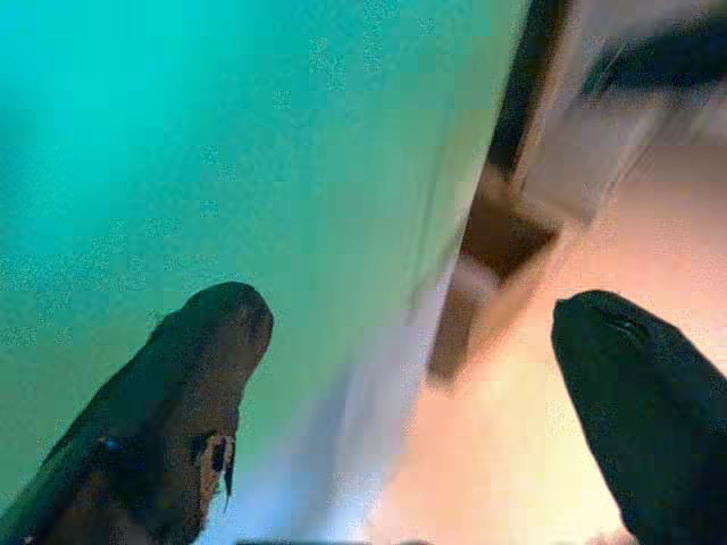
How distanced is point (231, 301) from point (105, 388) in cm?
2.8

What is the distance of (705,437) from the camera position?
60mm

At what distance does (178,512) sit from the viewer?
0.217ft

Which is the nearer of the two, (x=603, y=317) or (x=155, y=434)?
(x=155, y=434)

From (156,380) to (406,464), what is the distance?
85.5cm

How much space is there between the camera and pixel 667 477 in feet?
0.213

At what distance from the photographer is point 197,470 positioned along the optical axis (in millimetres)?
70

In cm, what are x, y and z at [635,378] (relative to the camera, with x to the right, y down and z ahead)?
(4.2, 1.7, 7.2)

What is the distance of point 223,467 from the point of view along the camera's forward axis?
78mm

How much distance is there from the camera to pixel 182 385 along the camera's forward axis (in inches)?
2.54

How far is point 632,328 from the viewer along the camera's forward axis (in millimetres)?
79

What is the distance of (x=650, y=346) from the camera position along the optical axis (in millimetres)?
73

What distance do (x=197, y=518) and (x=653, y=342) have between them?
7.6 centimetres

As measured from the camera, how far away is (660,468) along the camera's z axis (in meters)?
0.066

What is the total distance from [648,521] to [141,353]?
8.0 cm

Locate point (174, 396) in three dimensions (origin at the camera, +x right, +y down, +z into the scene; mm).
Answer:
(-26, 17, 63)

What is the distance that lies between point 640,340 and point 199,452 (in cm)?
7.2

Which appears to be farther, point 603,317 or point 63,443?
point 603,317

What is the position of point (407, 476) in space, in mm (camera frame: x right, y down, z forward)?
(72, 370, 832)

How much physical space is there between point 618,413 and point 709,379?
0.048 ft
